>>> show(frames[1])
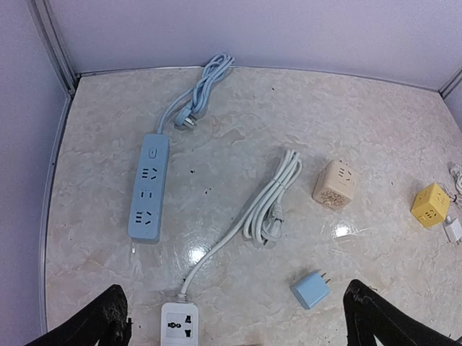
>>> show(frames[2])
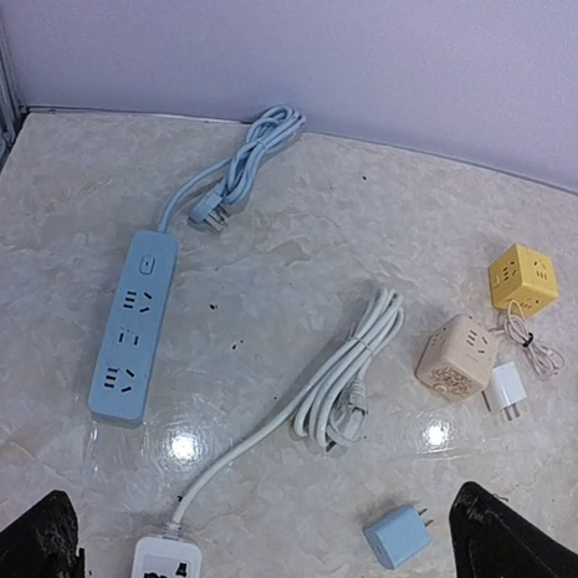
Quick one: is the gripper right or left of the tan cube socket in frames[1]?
left
